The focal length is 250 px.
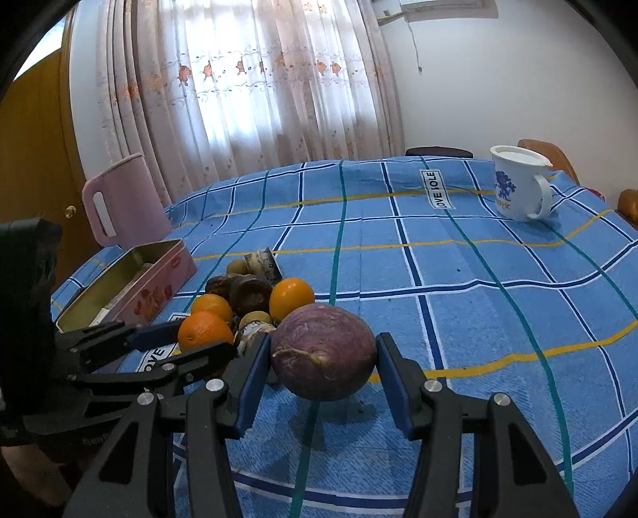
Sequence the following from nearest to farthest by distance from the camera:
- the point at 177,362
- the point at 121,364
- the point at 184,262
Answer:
the point at 177,362 < the point at 121,364 < the point at 184,262

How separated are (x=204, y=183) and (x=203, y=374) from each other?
1.173m

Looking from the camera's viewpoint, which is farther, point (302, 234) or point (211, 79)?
point (211, 79)

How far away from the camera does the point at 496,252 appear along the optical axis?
8.33 inches

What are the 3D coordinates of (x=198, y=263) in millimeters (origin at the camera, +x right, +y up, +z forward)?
(-172, 16, 313)

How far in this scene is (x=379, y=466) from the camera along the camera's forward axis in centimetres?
9.1

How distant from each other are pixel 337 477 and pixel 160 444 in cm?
8.5

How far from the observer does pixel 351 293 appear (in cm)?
20.8

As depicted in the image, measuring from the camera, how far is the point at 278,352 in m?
0.097

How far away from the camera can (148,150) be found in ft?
2.539

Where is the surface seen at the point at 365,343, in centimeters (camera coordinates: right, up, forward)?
(1.9, -3.0, 10.2)

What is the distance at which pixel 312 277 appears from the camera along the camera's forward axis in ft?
0.781

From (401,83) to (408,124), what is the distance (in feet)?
1.498

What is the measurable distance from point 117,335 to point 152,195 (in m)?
0.451

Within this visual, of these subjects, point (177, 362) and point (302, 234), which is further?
point (302, 234)

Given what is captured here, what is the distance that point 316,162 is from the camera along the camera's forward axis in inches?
17.29

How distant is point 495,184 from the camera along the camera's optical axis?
0.914ft

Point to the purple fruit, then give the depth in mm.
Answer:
(324,352), 92 mm
